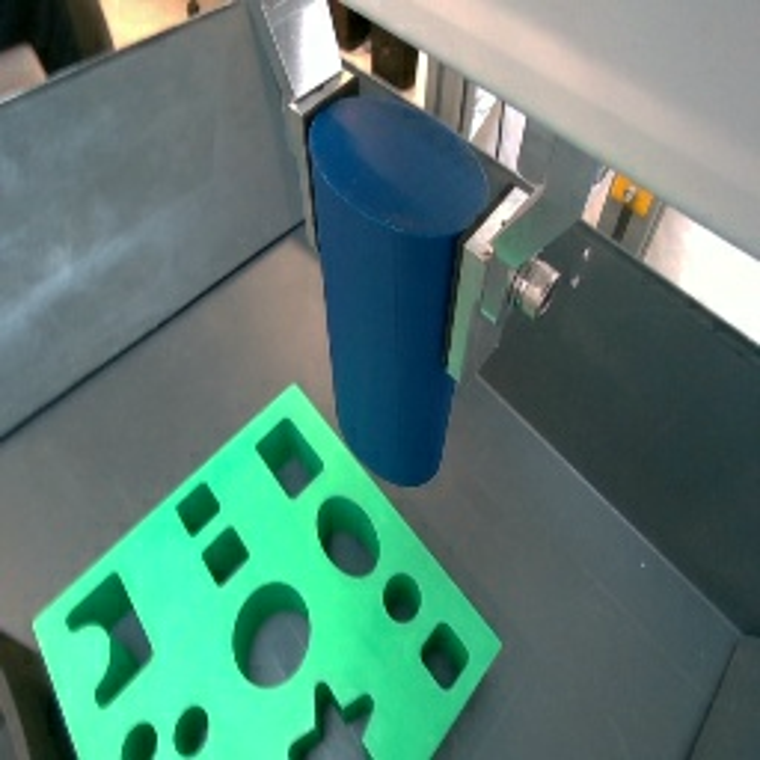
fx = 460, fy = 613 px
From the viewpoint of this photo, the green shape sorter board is 33 centimeters away.
